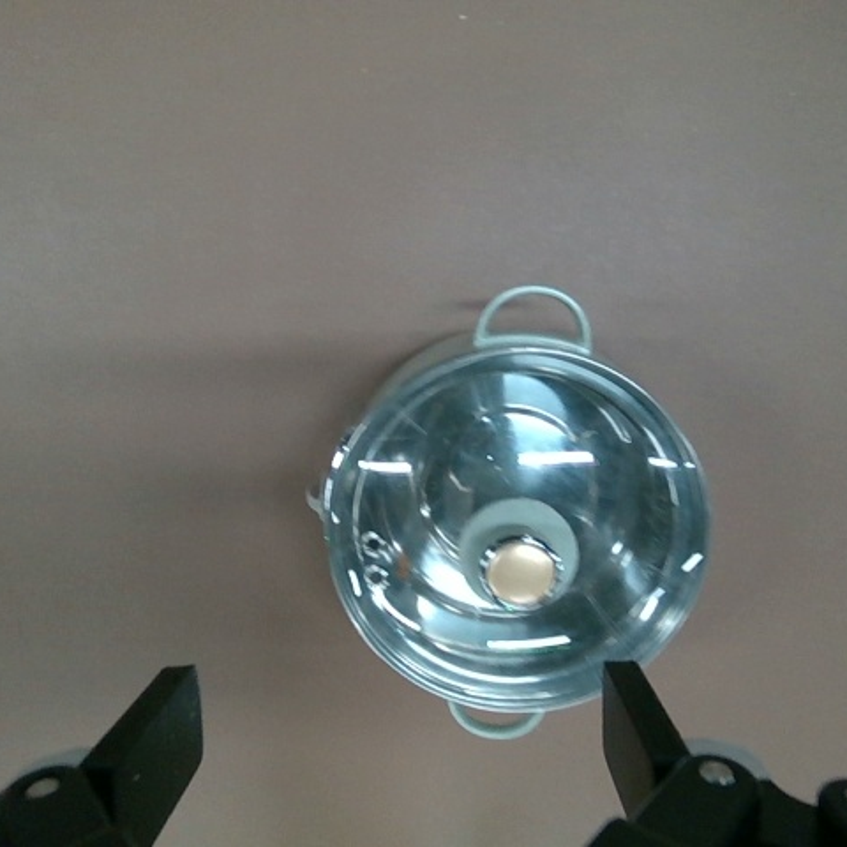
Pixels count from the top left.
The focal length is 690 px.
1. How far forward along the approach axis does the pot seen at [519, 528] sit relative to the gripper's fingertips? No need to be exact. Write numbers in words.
twenty-two centimetres
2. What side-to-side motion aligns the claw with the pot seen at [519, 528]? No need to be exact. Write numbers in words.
right: five centimetres
